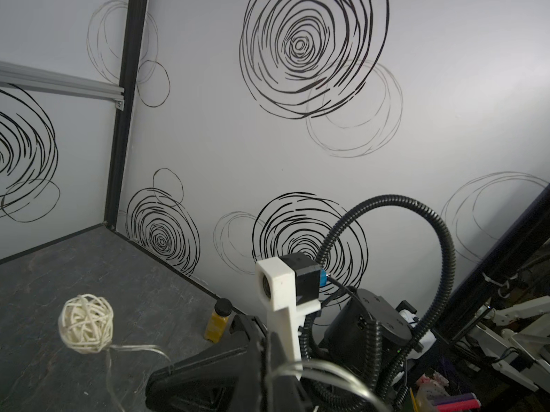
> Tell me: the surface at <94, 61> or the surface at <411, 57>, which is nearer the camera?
The surface at <411, 57>.
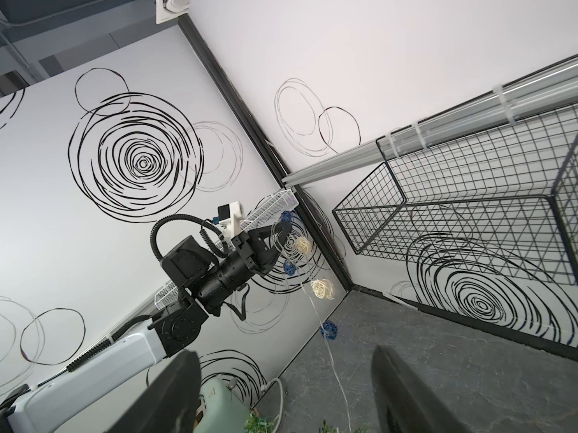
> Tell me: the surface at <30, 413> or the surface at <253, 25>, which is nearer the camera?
The surface at <30, 413>.
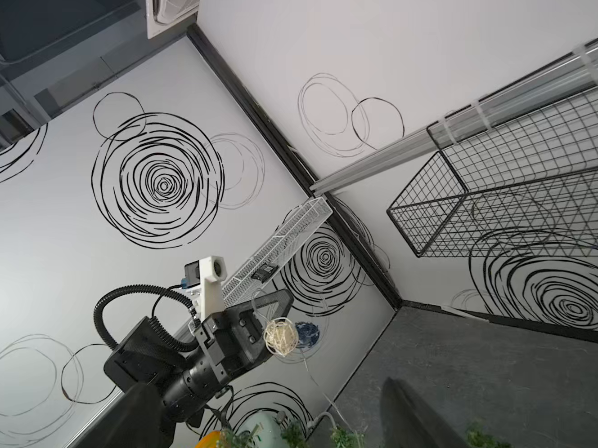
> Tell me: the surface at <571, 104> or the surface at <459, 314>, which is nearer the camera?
The surface at <571, 104>.
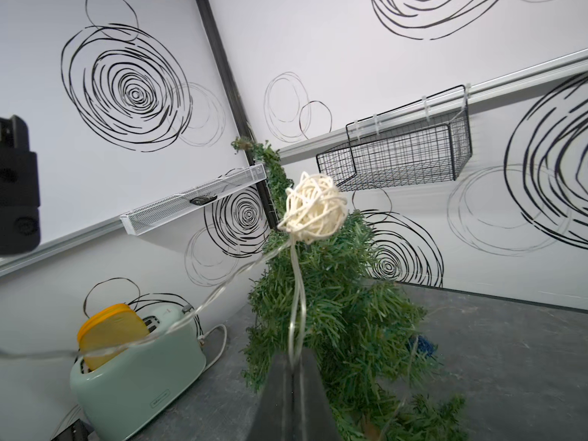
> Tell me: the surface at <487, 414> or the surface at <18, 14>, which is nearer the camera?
The surface at <487, 414>.
